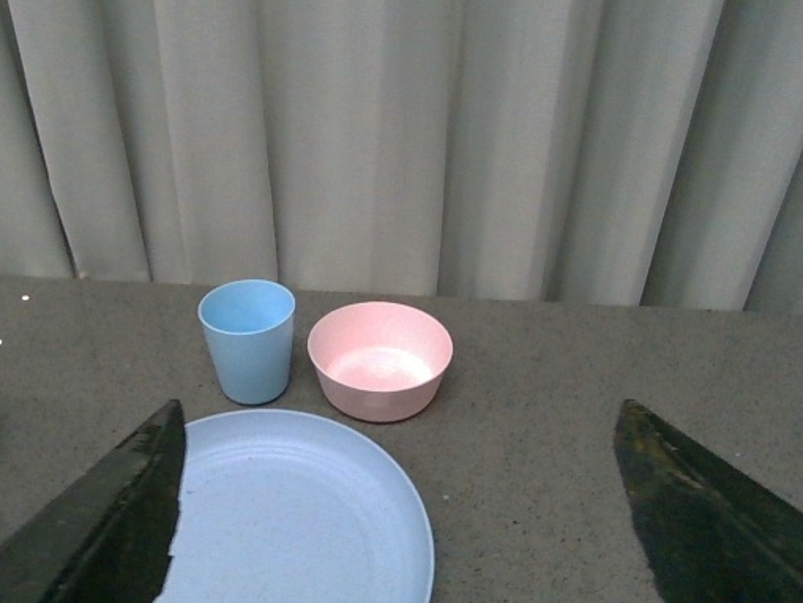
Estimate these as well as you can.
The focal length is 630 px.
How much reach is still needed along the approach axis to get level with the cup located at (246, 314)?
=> For the fingertips to be even with the cup located at (246, 314), the arm must advance 376 millimeters.
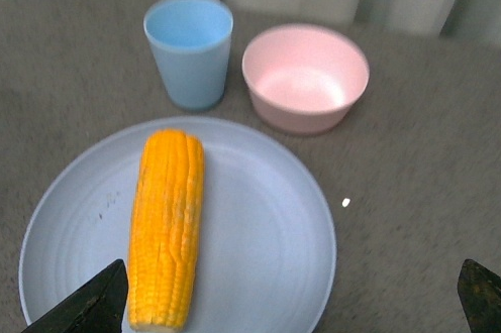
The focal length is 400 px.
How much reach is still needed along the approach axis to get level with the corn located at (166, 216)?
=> For the fingertips to be even with the corn located at (166, 216), the arm must advance 152 millimeters.
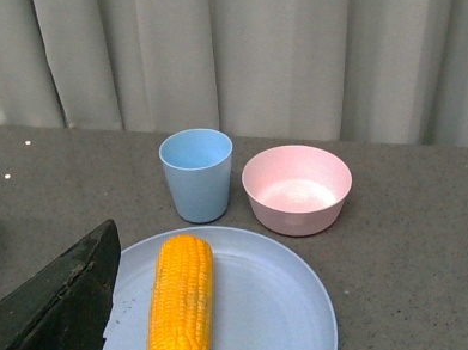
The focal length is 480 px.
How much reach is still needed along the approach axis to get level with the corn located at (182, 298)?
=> For the fingertips to be even with the corn located at (182, 298), the arm must advance 183 millimeters.
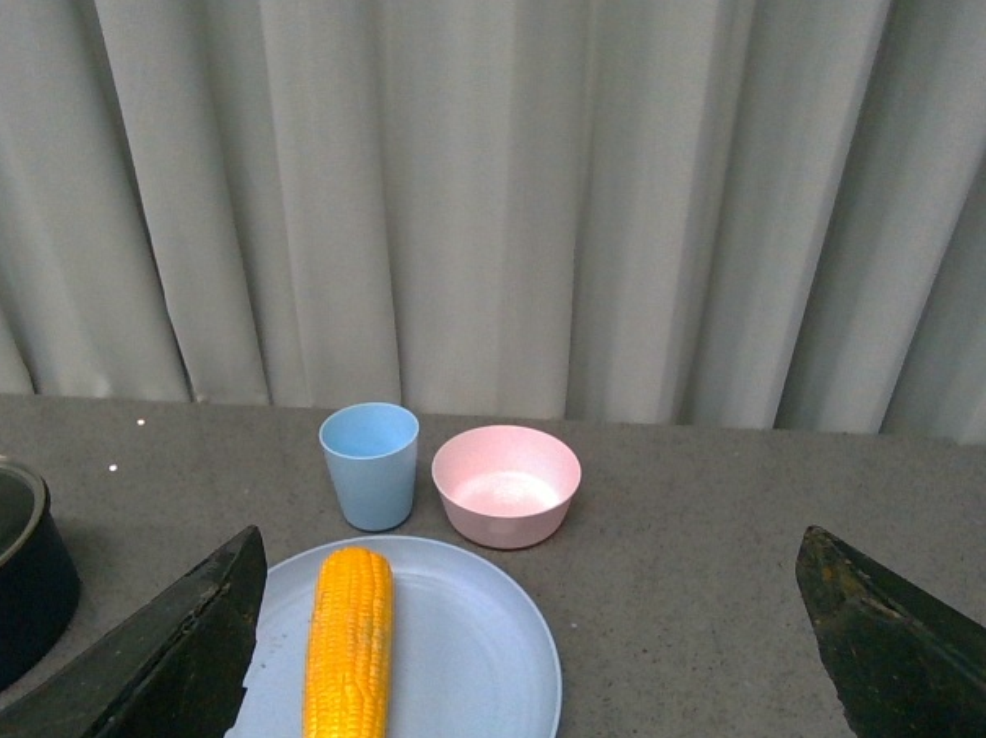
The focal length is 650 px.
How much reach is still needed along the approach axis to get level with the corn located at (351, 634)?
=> For the fingertips to be even with the corn located at (351, 634), the arm must advance 184 millimeters.
